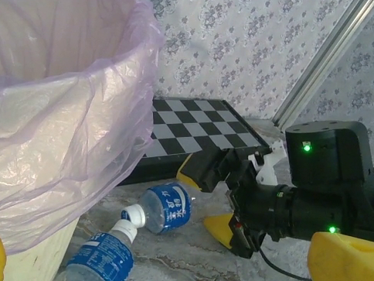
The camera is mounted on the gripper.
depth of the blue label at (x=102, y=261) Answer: Around 12.2 inches.
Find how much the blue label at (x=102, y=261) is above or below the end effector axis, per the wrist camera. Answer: 6.9 inches down.
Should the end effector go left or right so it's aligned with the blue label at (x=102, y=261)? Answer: Left.
